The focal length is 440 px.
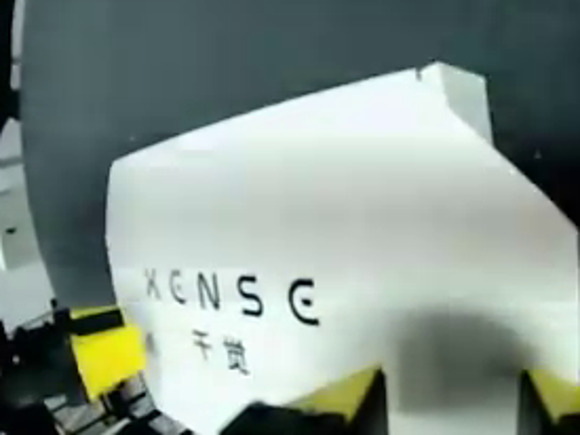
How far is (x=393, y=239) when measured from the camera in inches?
4.91

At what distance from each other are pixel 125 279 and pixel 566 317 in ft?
0.735

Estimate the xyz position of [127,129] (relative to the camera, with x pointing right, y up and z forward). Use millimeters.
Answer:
(-126, 61, 314)

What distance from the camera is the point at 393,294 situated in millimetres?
127

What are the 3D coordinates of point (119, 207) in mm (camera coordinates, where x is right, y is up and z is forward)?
(-100, 4, 241)

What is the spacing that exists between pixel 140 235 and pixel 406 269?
153 millimetres

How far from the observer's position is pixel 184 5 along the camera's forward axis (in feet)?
0.797

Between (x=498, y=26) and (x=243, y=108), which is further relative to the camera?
(x=243, y=108)

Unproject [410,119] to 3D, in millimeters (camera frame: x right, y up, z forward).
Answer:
(32, 27, 116)

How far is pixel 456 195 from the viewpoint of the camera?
0.110 m

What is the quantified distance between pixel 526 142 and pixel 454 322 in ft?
0.205

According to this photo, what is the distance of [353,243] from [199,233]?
0.080 m

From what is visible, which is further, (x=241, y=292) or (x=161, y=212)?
(x=161, y=212)

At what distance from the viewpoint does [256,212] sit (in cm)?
16.3

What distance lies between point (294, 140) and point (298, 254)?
0.038 metres

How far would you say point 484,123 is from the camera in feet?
0.412

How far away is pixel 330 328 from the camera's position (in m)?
0.147

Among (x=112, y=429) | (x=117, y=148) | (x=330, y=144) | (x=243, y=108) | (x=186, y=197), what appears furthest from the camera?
(x=112, y=429)

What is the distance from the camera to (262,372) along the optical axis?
175 millimetres

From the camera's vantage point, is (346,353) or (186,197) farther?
(186,197)

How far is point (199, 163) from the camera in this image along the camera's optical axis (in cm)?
18.4

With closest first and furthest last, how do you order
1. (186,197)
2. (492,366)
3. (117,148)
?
1. (492,366)
2. (186,197)
3. (117,148)

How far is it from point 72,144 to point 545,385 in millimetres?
455
